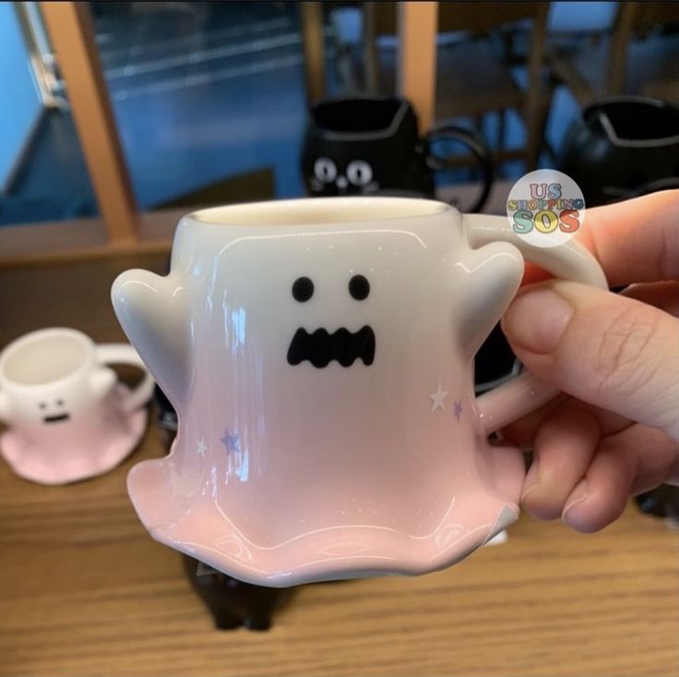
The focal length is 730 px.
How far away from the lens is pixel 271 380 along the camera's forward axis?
24 cm

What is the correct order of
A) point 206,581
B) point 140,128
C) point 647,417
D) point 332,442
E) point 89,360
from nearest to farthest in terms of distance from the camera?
point 332,442
point 647,417
point 206,581
point 89,360
point 140,128

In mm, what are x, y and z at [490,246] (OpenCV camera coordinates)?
(52, -32, 252)

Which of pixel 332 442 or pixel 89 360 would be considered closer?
pixel 332 442

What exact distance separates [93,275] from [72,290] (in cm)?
2

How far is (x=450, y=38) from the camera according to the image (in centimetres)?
63

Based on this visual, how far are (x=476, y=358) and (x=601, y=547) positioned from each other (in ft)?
0.54

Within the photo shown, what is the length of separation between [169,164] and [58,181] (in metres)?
0.12

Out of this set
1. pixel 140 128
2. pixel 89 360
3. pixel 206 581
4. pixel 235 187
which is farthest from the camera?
pixel 140 128

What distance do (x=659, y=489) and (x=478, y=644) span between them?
0.15m

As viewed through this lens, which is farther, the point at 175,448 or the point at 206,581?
the point at 206,581

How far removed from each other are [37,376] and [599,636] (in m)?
0.41

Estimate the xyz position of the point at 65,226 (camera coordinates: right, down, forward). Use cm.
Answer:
(-24, -10, 65)

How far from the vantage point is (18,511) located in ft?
1.63

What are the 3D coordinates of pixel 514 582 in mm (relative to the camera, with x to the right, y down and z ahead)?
(108, 150, 450)

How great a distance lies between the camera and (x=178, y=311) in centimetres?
25

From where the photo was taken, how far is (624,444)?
0.37 metres

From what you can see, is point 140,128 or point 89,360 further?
point 140,128

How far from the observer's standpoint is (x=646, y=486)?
0.39 metres

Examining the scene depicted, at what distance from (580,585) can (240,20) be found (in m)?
0.54

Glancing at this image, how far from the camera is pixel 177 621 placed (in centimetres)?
44

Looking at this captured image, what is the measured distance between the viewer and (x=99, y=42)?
61cm

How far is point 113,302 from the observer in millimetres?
246
